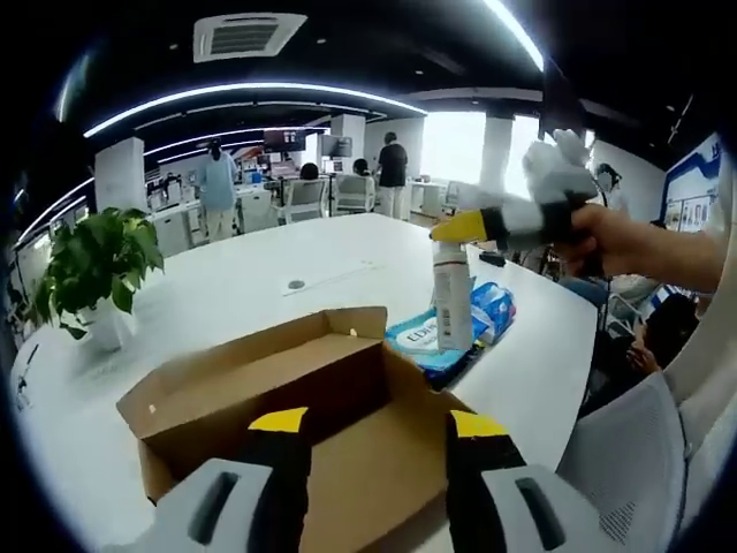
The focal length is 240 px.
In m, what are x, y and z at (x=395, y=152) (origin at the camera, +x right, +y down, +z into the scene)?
(0.210, -1.998, 2.851)

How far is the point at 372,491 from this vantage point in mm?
188

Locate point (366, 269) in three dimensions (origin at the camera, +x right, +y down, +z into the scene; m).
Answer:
(-0.035, -0.082, 0.634)

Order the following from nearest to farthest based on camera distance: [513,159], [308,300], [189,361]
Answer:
1. [189,361]
2. [308,300]
3. [513,159]

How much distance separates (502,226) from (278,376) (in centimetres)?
25.2

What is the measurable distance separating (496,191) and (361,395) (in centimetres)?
462.6

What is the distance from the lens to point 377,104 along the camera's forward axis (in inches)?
155.33

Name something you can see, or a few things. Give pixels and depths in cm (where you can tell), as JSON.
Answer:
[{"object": "open brown cardboard shoe box", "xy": [275, 386], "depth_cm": 19.8}, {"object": "potted green plant", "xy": [86, 269]}, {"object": "blue wipe packs", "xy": [428, 335], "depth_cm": 34.7}, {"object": "white bottle", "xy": [450, 302], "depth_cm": 21.1}]

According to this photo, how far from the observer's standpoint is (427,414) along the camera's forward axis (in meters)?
0.235

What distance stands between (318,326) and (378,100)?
16.953 feet

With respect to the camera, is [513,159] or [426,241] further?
[513,159]

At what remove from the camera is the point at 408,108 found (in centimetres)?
395.9

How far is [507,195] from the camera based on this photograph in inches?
143.92

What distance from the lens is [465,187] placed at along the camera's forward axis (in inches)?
154.78

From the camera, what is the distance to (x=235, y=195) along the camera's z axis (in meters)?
2.161

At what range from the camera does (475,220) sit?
0.181 meters

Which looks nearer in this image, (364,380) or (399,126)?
(364,380)

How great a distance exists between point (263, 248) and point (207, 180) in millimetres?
2023
